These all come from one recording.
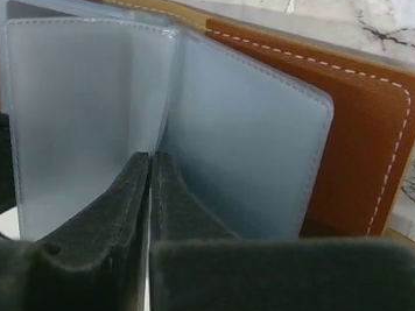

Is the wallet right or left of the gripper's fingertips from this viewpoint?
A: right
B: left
A
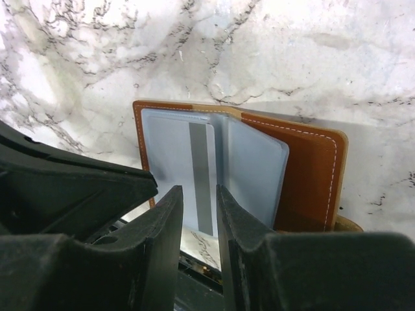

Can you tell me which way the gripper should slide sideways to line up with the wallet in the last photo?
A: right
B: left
A
